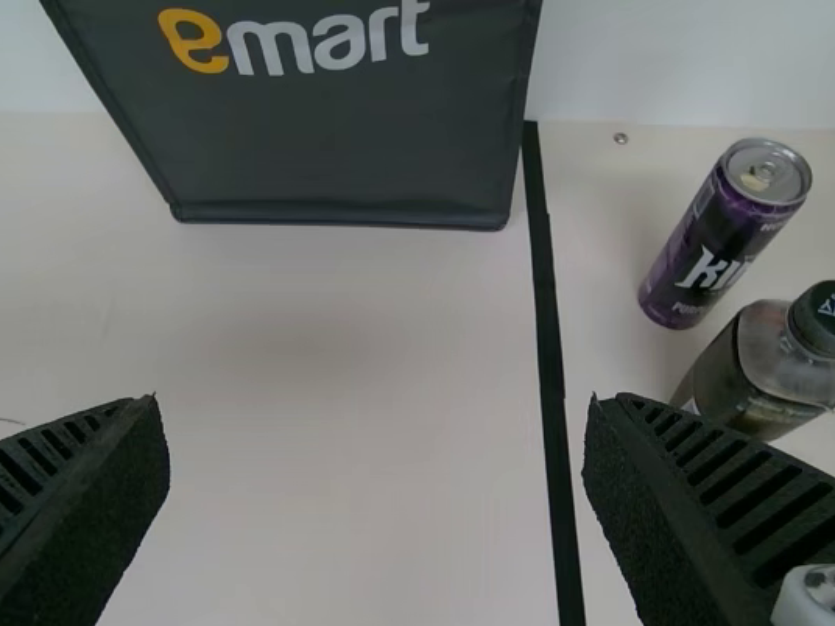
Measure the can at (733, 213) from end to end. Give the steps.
Real span ~ 15.5 cm
Endpoints: (648, 314), (789, 148)
Span in the image = sqrt((789 - 648)**2 + (314 - 148)**2) = 218 px
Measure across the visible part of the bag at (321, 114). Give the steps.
Real span ~ 28.0 cm
Endpoints: (111, 114), (522, 114)
Span in the image = 522 - 111 = 411 px
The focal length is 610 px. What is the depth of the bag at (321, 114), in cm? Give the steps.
Distance = focal length * real span / span in the image = 610 * 28.0 / 411 = 41.6 cm
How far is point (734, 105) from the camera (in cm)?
57.6
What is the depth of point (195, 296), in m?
0.51
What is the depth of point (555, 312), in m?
0.50
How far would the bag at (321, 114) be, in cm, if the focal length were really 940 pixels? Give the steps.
Distance = focal length * real span / span in the image = 940 * 28.0 / 411 = 64.0 cm
